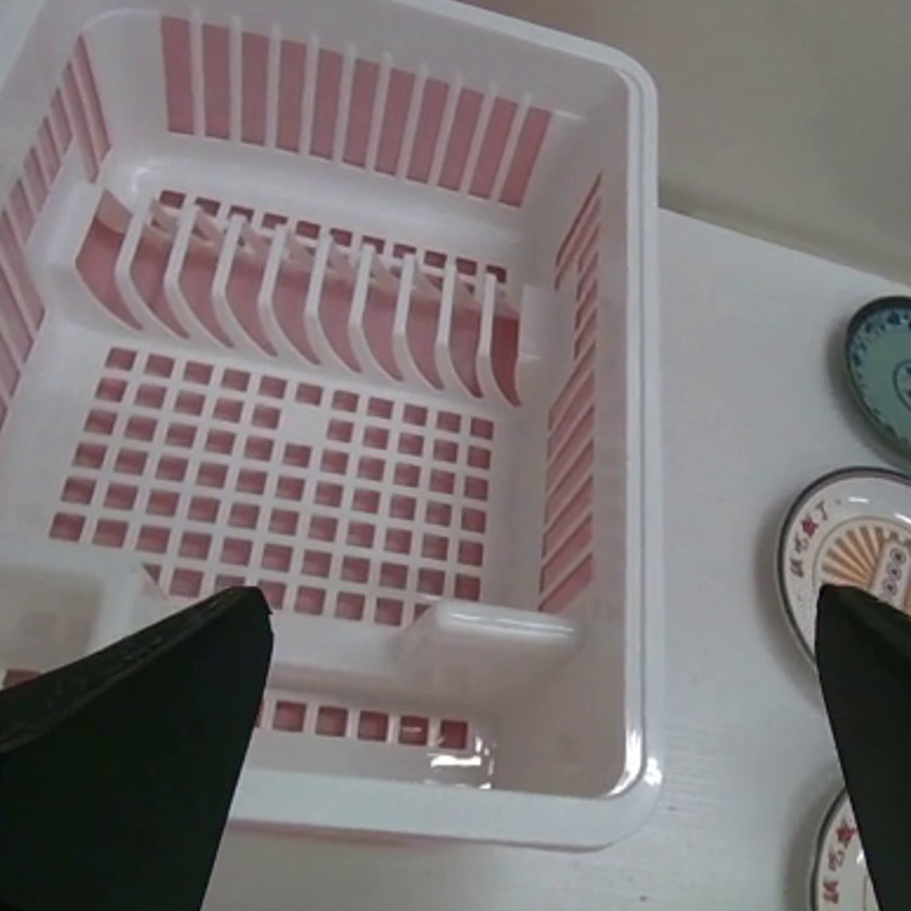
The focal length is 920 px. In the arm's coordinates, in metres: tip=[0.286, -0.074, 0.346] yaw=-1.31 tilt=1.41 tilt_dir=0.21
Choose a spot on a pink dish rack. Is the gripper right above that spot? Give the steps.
Pink dish rack: pixel (253, 281)
Where the gripper would land: (382, 817)
Offset right in the picture ≈ -0.087 m
Offset up in the picture ≈ 0.310 m
Picture right, in the arm's axes = (cos(yaw), sin(yaw)) = (cos(-1.31), sin(-1.31)) = (0.258, -0.966)
Picture up, in the arm's axes = (-sin(yaw), cos(yaw)) = (0.966, 0.258)
Move = offset right · picture right + offset up · picture up = -0.087 · (0.258, -0.966) + 0.310 · (0.966, 0.258) = (0.277, 0.164) m
New position = tip + move = (0.286, -0.074) + (0.277, 0.164) = (0.563, 0.090) m
Length of the move = √(0.277² + 0.164²) = 0.322 m
Lined up (within 0.02 m)? 0.322 ≥ 0.02, so no
